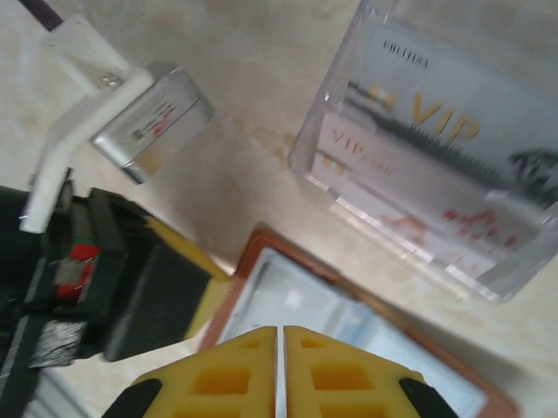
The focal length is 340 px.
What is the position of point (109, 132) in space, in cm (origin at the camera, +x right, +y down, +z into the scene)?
(-5.6, -2.6, 11.2)

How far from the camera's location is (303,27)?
0.628 feet

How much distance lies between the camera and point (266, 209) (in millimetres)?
211

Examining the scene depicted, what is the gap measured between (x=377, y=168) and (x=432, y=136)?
1.01 inches

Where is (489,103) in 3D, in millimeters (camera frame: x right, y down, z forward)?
(73, -38, 118)

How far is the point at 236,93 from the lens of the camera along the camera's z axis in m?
0.212

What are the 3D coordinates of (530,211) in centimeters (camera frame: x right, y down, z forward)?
(9.0, -0.1, 12.2)

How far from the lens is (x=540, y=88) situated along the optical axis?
0.151 meters

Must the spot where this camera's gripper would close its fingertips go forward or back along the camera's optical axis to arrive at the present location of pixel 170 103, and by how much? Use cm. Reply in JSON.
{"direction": "forward", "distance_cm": 2.5}

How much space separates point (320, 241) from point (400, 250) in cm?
4.4

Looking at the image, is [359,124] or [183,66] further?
[183,66]

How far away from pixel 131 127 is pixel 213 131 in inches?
4.28

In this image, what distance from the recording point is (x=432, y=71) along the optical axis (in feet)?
0.407

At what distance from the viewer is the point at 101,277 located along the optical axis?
0.368 feet

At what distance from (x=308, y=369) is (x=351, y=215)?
13.1 cm

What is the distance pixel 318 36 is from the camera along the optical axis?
18.9cm

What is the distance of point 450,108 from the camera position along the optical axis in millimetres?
127

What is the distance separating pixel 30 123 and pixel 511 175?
35.0cm

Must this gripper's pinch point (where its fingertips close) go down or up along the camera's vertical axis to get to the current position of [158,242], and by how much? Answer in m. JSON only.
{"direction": "up", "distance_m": 0.023}

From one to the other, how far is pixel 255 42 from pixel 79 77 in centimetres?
11.3

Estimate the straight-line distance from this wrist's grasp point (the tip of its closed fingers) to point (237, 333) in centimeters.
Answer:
13.3

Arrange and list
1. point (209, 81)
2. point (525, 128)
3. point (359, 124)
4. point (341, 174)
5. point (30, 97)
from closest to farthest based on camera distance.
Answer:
point (525, 128), point (359, 124), point (341, 174), point (209, 81), point (30, 97)

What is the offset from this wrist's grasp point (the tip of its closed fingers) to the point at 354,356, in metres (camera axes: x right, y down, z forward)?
(0.015, -0.005, -0.022)

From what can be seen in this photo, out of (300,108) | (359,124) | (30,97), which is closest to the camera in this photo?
(359,124)

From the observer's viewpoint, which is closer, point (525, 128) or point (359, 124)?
point (525, 128)

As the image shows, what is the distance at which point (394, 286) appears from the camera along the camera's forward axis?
0.185 metres

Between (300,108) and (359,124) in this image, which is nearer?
(359,124)
